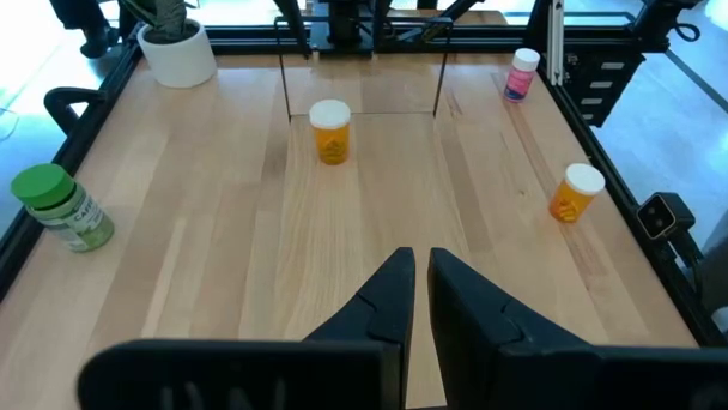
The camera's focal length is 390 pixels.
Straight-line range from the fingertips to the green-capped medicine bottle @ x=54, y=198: 16.9 inches.
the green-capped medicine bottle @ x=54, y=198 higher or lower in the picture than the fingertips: Higher.
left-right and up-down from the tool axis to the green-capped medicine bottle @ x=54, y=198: Left: 13.3 inches and down: 2.9 inches.
